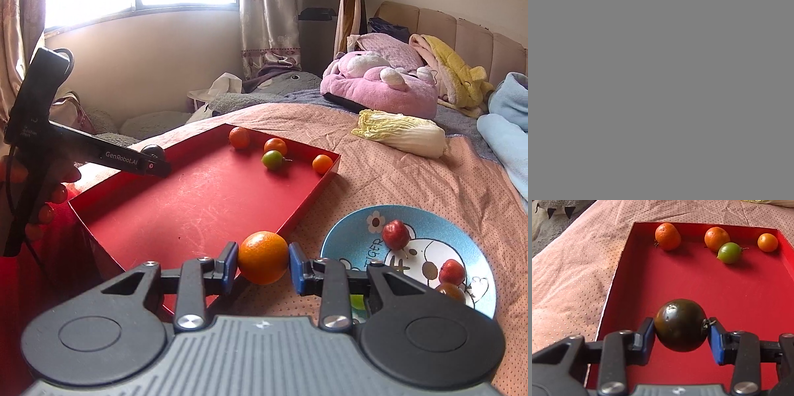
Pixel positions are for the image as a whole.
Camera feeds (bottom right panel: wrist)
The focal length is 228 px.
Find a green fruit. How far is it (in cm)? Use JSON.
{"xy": [728, 252], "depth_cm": 30.4}
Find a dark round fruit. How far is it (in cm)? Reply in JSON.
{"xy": [681, 325], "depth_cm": 12.9}
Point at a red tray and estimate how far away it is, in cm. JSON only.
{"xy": [752, 299], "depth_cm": 26.6}
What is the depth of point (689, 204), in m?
0.467
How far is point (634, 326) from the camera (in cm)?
22.5
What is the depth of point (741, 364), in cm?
7.5
